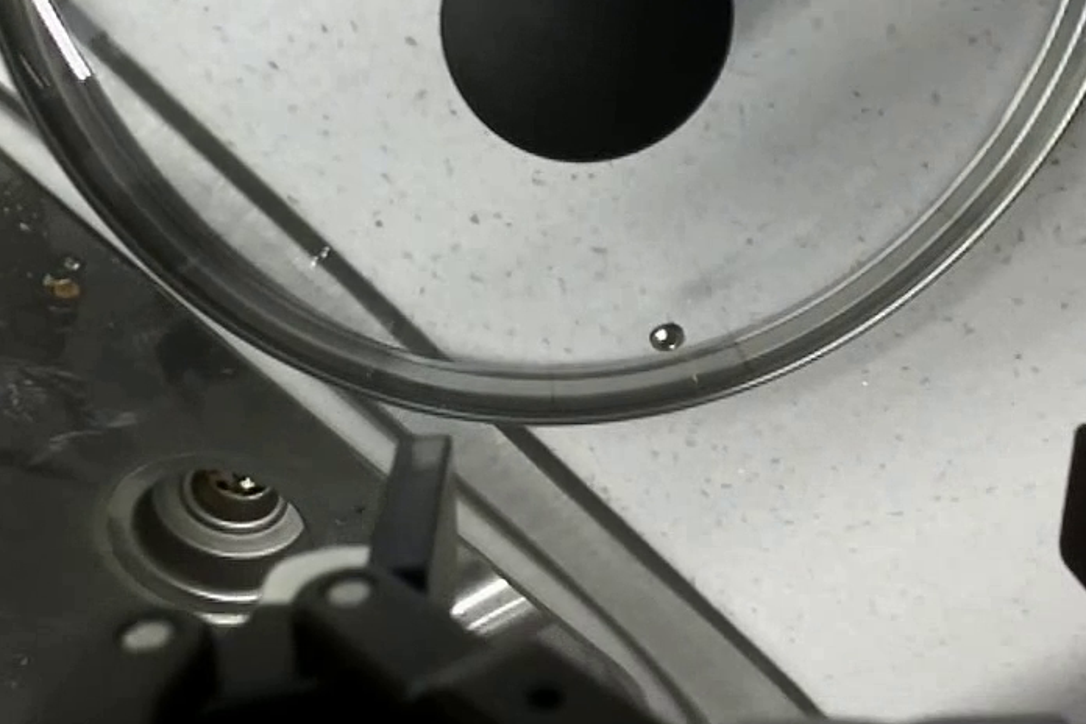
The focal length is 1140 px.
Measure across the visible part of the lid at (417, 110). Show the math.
Actual span ≈ 27.5 cm
Opposite edges: (33, 110), (1072, 110)
Span in pixels = 1072 - 33 = 1039 px
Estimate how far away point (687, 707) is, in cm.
45.3
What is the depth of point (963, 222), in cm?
33.2
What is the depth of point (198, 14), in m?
0.290
